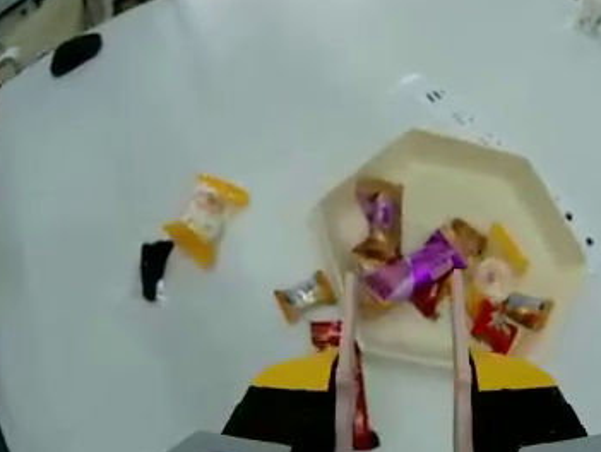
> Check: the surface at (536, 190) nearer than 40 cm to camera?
yes
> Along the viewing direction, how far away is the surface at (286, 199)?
31.3 cm
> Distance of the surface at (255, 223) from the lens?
30.4 cm
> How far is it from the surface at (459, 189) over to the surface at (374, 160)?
8.5 cm
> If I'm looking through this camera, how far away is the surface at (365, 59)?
40.3 cm
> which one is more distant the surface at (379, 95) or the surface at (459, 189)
the surface at (379, 95)
